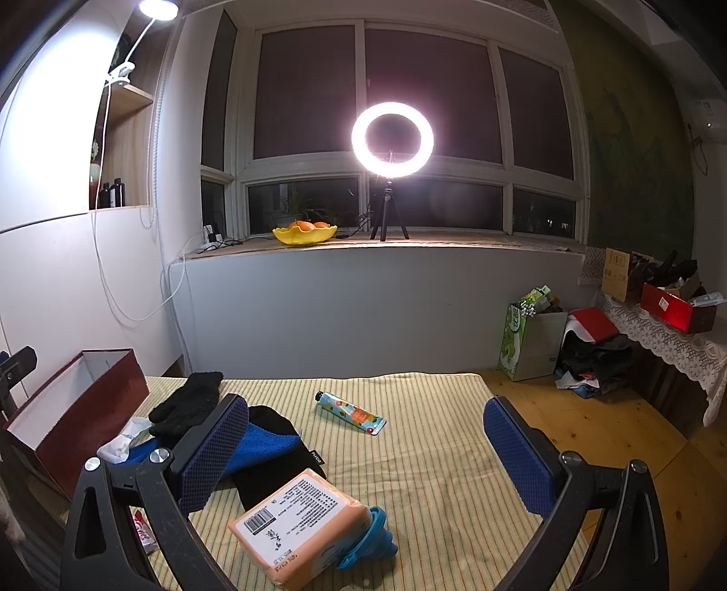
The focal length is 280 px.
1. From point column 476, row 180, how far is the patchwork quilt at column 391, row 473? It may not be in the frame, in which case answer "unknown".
unknown
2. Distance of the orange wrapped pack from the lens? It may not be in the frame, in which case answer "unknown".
18.0 cm
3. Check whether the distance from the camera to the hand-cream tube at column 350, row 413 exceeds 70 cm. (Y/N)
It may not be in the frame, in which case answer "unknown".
N
